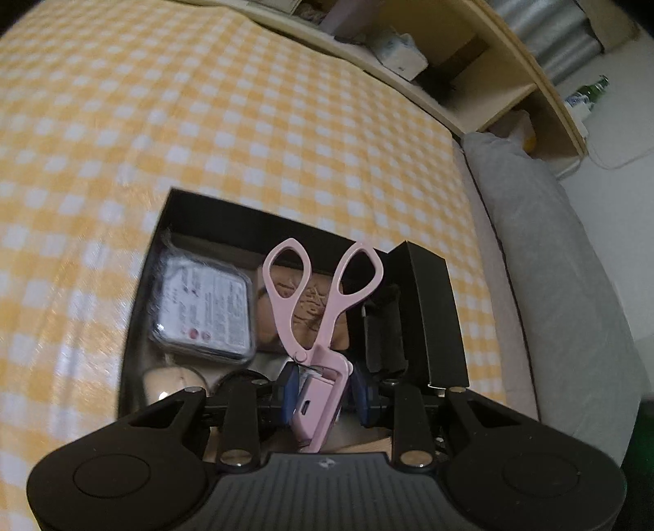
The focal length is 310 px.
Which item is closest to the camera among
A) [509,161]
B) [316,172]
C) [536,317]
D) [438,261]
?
[438,261]

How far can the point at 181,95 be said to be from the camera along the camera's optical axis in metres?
0.251

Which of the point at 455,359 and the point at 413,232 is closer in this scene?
the point at 455,359

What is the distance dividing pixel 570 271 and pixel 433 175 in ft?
1.068

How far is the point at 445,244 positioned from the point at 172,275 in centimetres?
36.3

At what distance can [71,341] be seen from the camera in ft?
0.473

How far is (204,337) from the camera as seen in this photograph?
7.21 inches

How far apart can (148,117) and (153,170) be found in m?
0.074

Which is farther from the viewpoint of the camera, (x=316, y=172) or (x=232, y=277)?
(x=316, y=172)

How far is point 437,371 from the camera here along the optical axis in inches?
6.29

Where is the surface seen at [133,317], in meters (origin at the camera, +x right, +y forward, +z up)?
(-0.093, 0.126, -0.009)

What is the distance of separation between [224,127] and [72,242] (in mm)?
196

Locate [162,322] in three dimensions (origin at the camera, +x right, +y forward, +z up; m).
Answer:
(-0.100, 0.166, -0.015)

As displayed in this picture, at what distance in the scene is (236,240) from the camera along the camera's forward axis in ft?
0.688

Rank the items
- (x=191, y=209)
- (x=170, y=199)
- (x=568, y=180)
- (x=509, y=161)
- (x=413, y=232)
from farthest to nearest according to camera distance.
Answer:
(x=568, y=180) > (x=509, y=161) > (x=413, y=232) > (x=191, y=209) > (x=170, y=199)

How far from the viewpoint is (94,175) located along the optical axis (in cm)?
18.4

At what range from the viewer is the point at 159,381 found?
0.139 meters

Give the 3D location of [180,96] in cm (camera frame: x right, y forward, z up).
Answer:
(-16.0, 25.1, 22.2)

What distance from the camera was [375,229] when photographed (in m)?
0.337

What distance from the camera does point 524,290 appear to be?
1.578 ft

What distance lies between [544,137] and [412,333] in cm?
104.2

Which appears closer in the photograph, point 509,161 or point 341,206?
point 341,206

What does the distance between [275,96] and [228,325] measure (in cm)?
31.2
